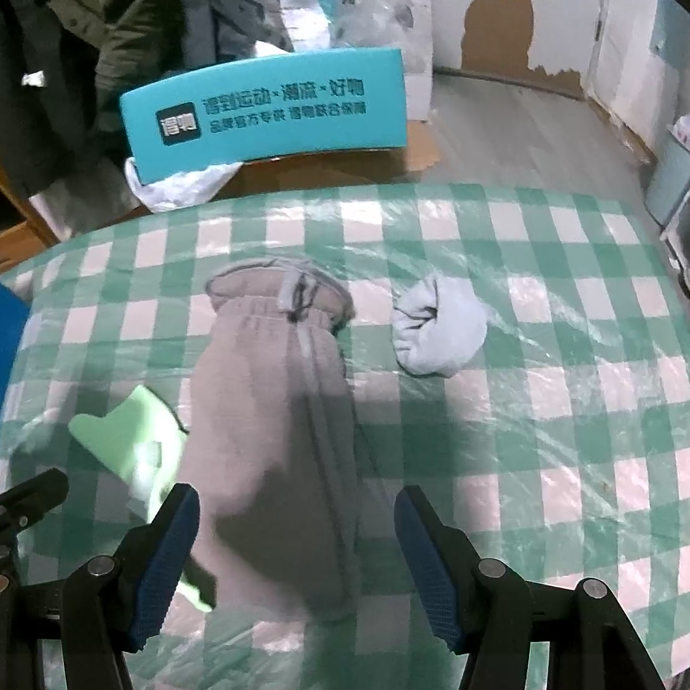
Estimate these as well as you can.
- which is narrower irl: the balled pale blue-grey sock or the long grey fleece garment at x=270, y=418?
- The balled pale blue-grey sock.
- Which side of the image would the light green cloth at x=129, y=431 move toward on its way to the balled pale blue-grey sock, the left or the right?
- Right.
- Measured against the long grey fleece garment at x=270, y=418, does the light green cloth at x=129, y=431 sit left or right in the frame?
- Left.
